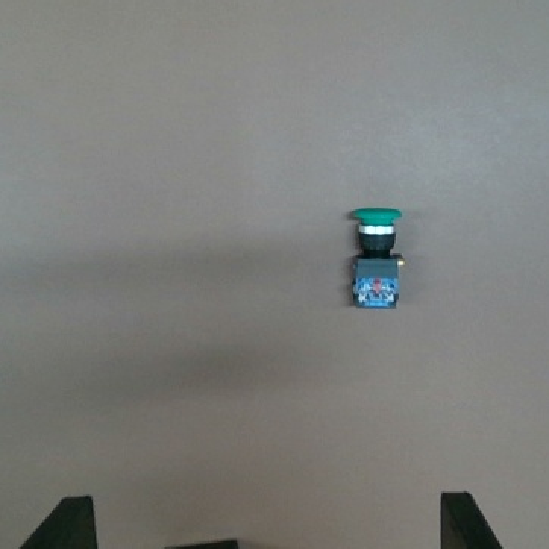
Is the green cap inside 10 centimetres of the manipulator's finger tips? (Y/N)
N.

